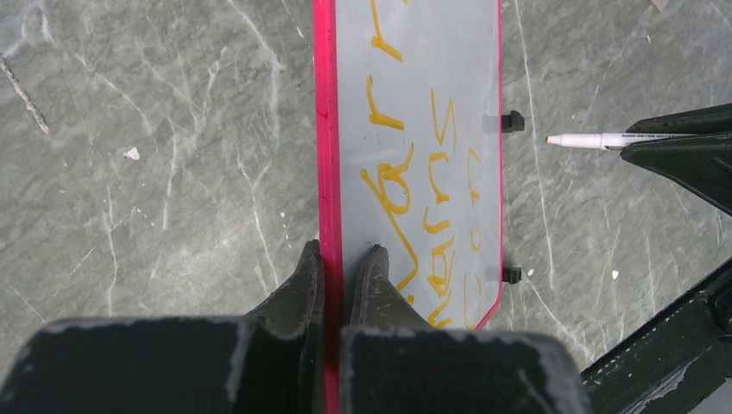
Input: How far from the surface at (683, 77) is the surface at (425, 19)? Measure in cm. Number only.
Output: 40.3
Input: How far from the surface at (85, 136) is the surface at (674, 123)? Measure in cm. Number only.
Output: 41.6
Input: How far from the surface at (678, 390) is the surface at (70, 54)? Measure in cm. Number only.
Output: 71.1
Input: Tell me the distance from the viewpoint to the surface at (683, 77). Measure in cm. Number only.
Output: 42.0
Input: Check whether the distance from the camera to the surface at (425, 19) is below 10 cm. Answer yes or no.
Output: no
